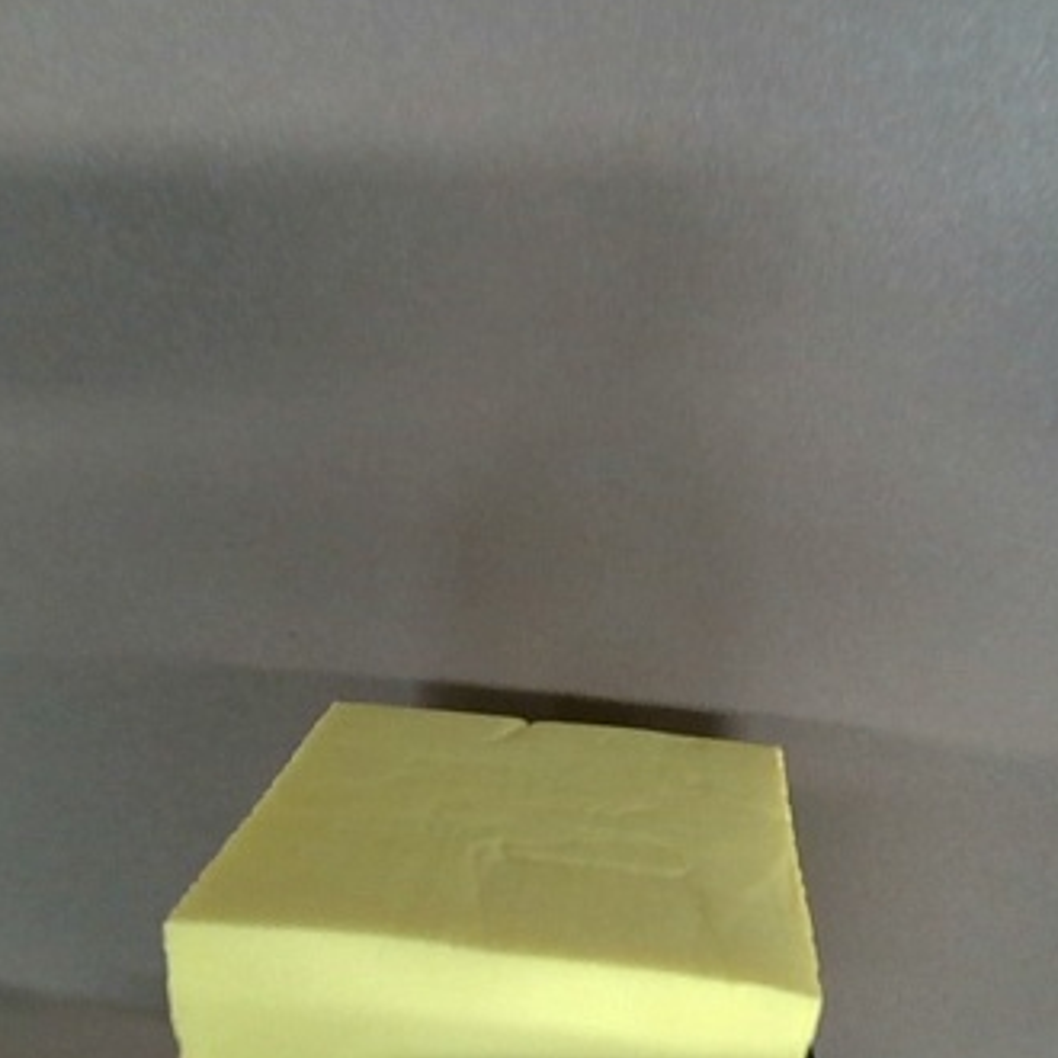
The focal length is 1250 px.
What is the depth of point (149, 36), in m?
0.166
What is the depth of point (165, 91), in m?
0.167
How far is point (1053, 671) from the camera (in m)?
0.176
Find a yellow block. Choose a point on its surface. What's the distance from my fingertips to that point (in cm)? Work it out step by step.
Where the fingertips would meet: at (509, 1030), depth: about 16.4 cm
Yellow block: at (495, 973), depth: about 11.0 cm
Forward = object depth - fingertip depth = 11.0 - 16.4 = -5.4 cm
Right of the fingertips: about 0.2 cm
Down from the fingertips: about -2.5 cm
Straight-line distance = sqrt(forward^2 + right^2 + down^2) = sqrt((-5.4)^2 + 0.2^2 + (-2.5)^2) = 6.0 cm
